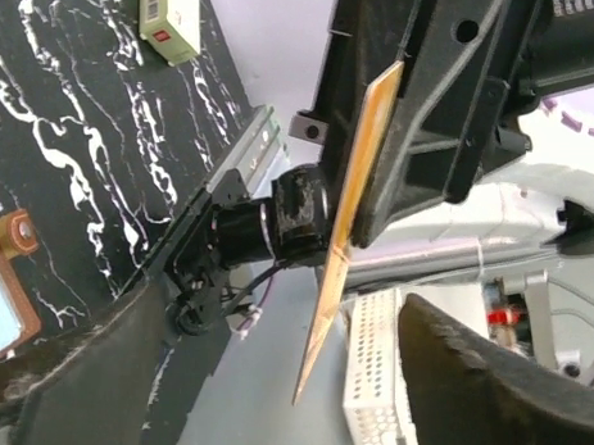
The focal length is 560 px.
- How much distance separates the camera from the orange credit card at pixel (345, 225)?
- Approximately 16.6 centimetres.
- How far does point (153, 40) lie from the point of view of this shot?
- Approximately 50.9 centimetres.
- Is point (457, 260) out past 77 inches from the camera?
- No.
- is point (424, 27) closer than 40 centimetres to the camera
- Yes.
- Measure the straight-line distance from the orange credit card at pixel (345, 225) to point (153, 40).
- Approximately 40.9 centimetres.
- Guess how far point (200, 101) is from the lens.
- Approximately 59.6 centimetres.
